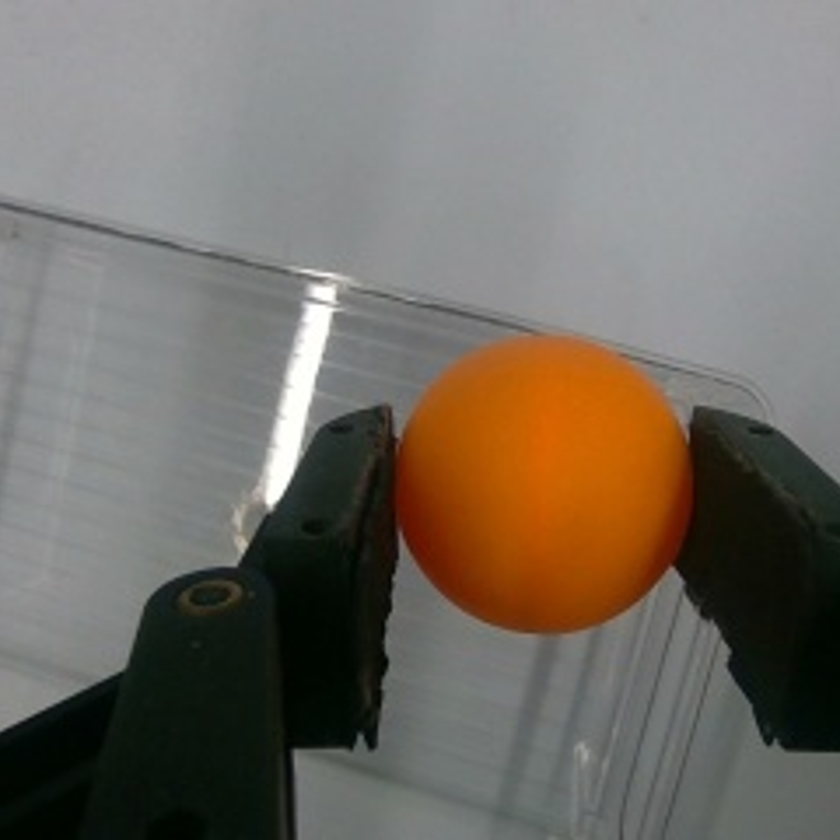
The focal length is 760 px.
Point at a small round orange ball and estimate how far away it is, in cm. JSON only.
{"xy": [544, 481], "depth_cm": 8.0}
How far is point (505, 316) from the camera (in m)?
0.246
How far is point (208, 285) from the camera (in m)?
0.260
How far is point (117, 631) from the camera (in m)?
0.274
